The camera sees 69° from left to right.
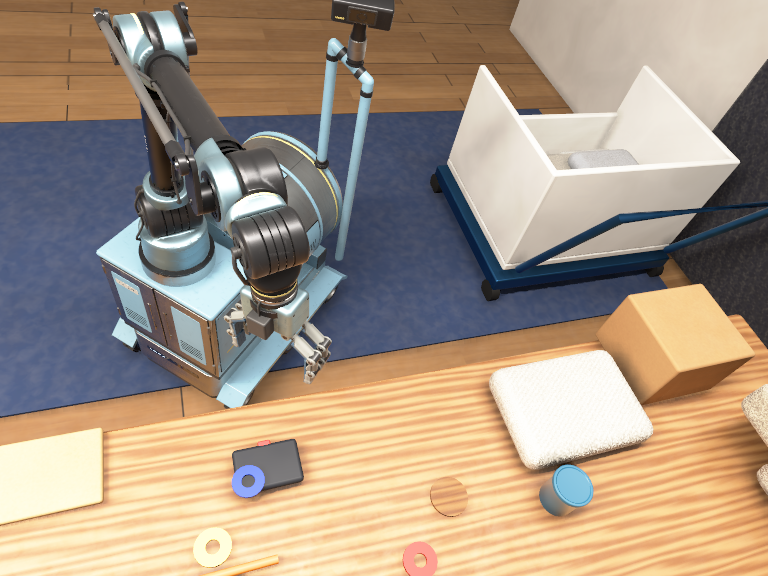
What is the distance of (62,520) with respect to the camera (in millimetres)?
1003

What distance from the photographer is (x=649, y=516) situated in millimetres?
1208

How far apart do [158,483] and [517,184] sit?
5.504 ft

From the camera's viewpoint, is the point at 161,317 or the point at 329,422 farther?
the point at 161,317

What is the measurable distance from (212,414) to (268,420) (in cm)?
11.7

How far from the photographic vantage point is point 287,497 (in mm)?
1097

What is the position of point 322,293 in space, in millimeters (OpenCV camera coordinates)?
(-238, 21, 2154)

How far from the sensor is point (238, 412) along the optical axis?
118.6cm

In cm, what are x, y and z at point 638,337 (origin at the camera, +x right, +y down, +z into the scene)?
(61.5, 12.0, 134.3)

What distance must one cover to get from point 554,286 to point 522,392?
1464 mm

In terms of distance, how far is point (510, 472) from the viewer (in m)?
1.213

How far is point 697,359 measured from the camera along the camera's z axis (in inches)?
49.95

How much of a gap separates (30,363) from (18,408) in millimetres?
170

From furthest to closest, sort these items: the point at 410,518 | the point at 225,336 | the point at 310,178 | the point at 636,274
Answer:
the point at 636,274 → the point at 310,178 → the point at 225,336 → the point at 410,518

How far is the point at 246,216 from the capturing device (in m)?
0.685

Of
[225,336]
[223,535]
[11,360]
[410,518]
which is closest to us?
[223,535]

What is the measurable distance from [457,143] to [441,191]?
0.302 m

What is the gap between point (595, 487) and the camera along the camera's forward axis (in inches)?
48.29

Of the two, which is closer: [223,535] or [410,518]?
[223,535]

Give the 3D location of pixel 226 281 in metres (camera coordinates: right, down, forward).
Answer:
(-0.442, -0.018, 1.559)

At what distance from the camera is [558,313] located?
252.0 centimetres

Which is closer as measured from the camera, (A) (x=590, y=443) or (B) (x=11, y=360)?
(A) (x=590, y=443)

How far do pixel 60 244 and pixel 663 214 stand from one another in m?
2.277
